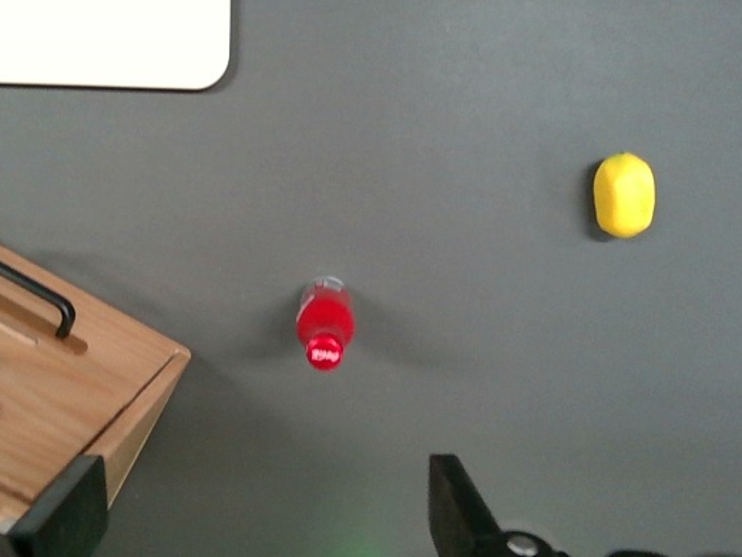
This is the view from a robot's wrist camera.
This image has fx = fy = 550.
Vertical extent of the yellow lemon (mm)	48
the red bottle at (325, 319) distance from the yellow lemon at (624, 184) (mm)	320
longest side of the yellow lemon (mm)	81
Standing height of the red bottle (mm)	190
